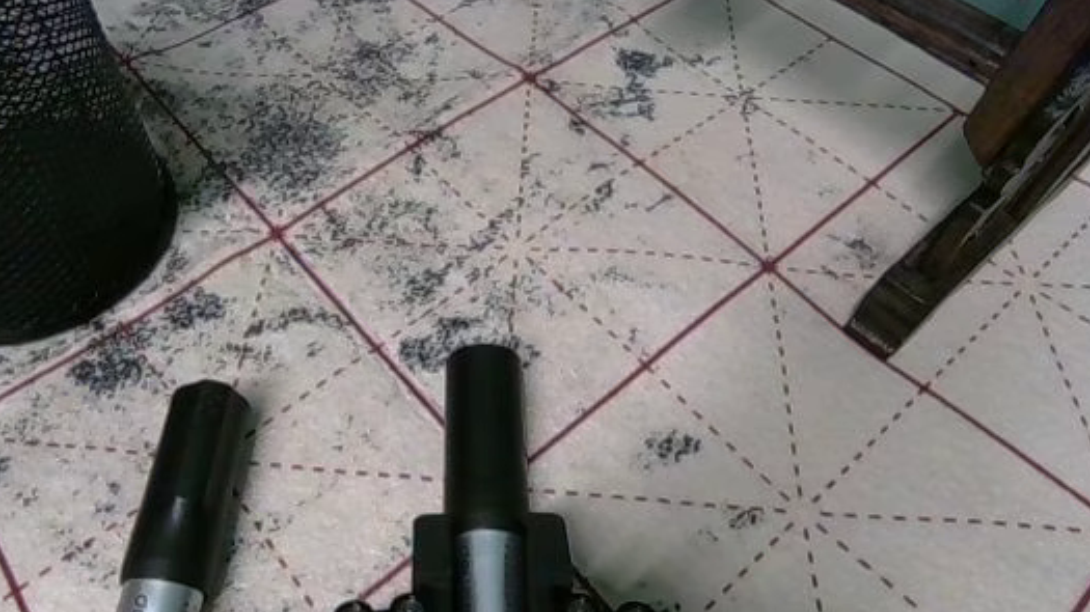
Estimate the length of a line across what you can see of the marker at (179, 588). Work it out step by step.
Real span ≈ 1.9 cm
Opposite edges: (122, 574), (211, 596)
Apparent span = √((211 - 122)² + (596 - 574)²) = 92 px
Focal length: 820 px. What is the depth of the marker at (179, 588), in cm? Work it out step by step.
Distance = focal length · real span / apparent span = 820 · 1.9 / 92 = 16.9 cm
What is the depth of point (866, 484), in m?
0.192
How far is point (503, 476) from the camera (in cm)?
16.7
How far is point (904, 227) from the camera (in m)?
0.238
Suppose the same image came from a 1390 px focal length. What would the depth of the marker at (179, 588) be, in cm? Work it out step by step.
Distance = focal length · real span / apparent span = 1390 · 1.9 / 92 = 28.7 cm
